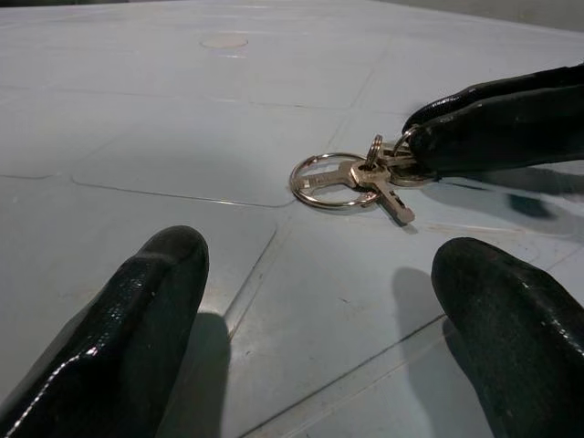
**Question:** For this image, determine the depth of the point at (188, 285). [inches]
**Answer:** approximately 3.4 in

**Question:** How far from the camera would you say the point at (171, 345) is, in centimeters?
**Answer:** approximately 7.7 cm

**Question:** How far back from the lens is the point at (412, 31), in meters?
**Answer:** approximately 0.432 m

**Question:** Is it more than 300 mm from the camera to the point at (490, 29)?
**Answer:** yes

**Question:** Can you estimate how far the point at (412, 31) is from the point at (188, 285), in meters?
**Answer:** approximately 0.449 m

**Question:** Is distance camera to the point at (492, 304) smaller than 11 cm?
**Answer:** yes

